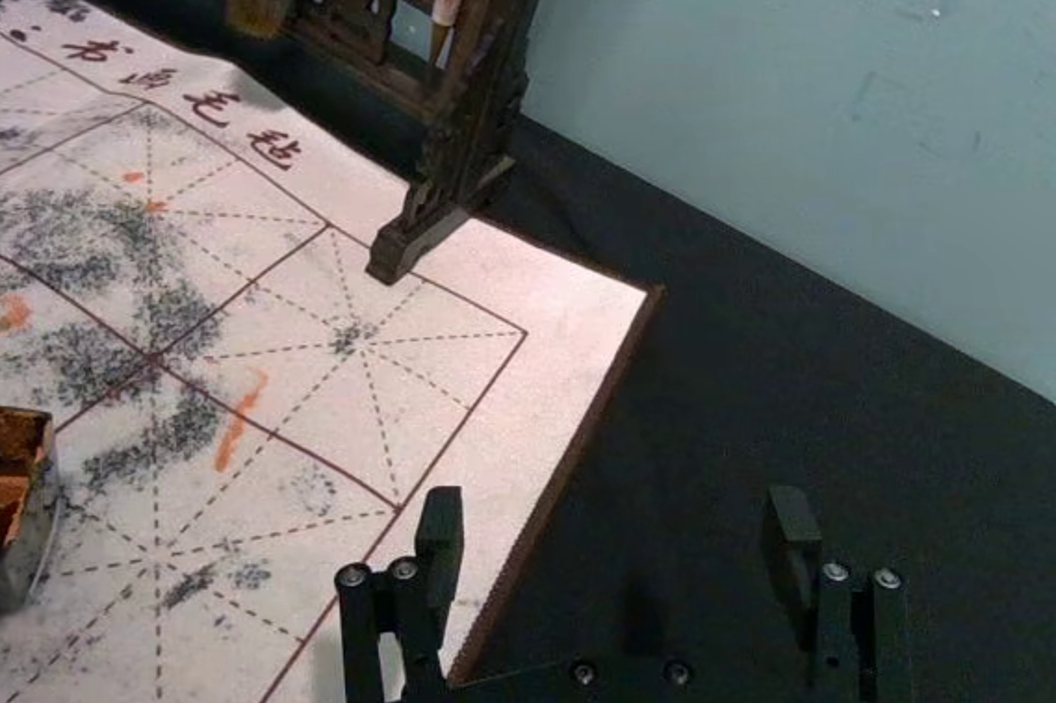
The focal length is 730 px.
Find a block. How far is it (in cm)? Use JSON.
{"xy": [19, 518], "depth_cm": 16.8}
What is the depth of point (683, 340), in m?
0.34
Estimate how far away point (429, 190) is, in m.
0.30
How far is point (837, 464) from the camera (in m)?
0.31
